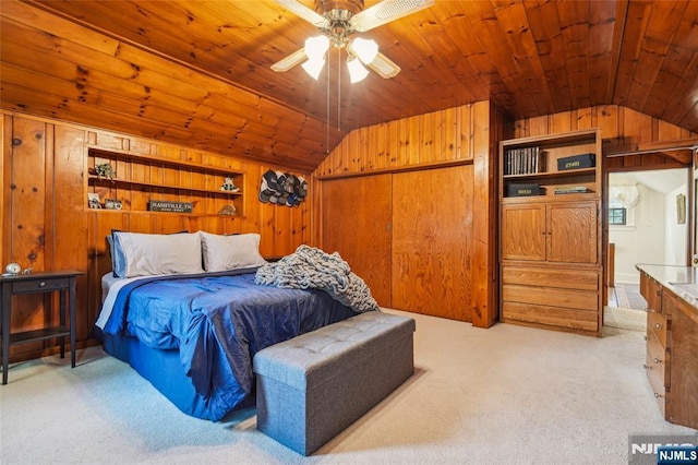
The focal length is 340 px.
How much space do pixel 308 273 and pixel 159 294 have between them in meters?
0.92

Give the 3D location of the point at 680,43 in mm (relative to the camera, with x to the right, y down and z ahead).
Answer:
(2017, -1153, 2068)

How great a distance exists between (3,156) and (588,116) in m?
5.24

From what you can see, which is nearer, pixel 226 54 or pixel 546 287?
pixel 226 54

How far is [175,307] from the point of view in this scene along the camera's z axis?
189cm

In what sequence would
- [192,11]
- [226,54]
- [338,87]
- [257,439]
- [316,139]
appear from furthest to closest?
[316,139], [338,87], [226,54], [192,11], [257,439]

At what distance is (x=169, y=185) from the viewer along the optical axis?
3424 millimetres

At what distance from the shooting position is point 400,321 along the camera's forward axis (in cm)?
227

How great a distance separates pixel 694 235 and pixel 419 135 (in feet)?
9.37

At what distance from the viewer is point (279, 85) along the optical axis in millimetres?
3119

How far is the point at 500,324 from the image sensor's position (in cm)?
363

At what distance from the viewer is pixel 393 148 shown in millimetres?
4191

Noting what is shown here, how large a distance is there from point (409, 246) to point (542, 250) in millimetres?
1422

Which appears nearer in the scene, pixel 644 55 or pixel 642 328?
pixel 644 55

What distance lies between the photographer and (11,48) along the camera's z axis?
2.11 m

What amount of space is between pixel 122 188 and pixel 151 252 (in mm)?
867

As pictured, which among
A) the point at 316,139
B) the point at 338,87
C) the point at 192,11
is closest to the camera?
the point at 192,11

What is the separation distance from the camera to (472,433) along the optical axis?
1674mm

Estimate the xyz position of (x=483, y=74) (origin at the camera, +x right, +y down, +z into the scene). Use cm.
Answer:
(115, -135, 290)

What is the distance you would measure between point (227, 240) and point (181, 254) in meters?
0.48

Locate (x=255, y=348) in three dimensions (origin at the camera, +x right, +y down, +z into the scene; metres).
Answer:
(-0.49, 0.61, 1.78)

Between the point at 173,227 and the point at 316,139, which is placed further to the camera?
the point at 316,139

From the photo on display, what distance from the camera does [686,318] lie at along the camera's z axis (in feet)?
5.65
